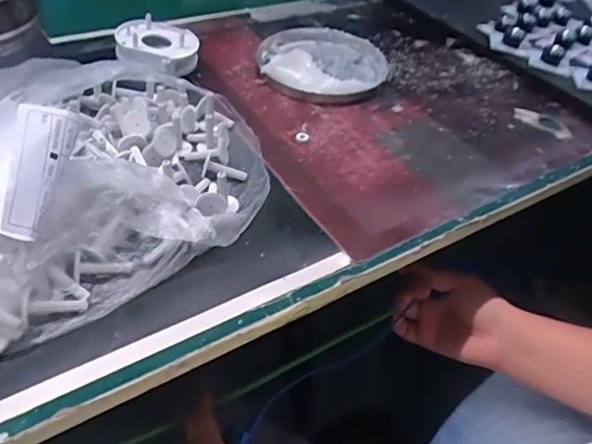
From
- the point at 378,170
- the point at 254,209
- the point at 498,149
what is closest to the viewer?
the point at 254,209

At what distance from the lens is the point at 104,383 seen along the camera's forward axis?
9.61 inches

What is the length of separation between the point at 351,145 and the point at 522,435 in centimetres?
28.7

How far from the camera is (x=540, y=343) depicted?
0.39m

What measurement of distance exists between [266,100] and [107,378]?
28.2cm

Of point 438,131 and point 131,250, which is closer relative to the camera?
point 131,250

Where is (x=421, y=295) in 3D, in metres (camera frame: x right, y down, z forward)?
(0.113, 0.066, 0.430)

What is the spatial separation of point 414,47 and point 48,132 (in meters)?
0.43

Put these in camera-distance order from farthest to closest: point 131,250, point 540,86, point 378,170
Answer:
point 540,86
point 378,170
point 131,250

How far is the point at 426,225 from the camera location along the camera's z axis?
339mm

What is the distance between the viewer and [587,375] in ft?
1.22

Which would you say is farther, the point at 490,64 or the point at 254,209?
the point at 490,64

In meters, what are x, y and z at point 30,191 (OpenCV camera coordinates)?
(-0.131, -0.015, 0.234)

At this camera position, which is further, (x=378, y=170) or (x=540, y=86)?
(x=540, y=86)

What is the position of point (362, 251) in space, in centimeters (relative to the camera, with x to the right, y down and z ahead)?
(4.5, 2.0, 31.9)

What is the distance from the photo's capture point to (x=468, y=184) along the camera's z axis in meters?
0.38

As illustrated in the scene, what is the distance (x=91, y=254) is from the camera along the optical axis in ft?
0.91

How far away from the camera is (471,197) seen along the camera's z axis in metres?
0.37

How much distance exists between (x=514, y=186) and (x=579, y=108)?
0.15 metres

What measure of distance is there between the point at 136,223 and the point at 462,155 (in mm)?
269

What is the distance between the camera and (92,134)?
350 mm

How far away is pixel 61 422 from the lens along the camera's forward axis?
231 mm

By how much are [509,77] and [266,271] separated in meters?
0.36
